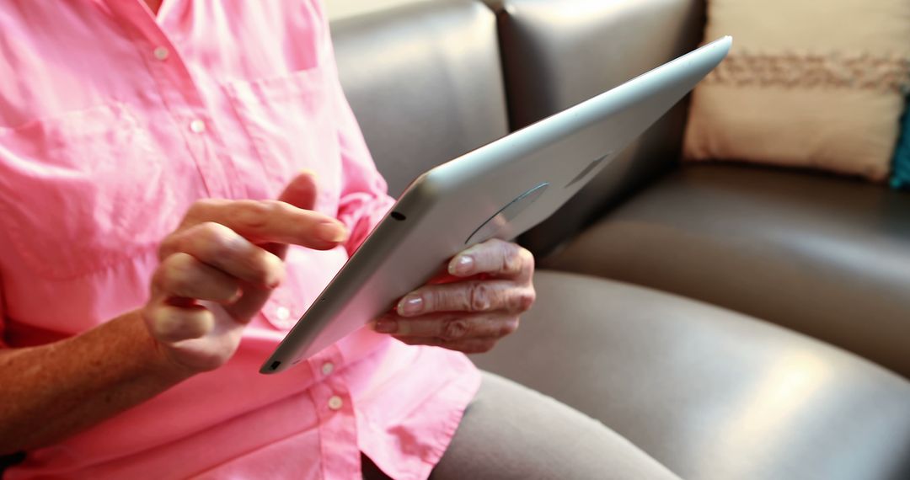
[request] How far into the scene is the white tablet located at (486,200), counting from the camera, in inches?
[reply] 19.9 in.
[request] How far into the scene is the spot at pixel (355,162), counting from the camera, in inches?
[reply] 29.1 in.
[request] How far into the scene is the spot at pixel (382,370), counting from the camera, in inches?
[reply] 27.4 in.
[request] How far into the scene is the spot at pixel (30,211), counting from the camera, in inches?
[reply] 23.0 in.
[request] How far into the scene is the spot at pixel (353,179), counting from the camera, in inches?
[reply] 29.3 in.
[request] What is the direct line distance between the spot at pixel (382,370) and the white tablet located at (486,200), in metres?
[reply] 0.225 m.
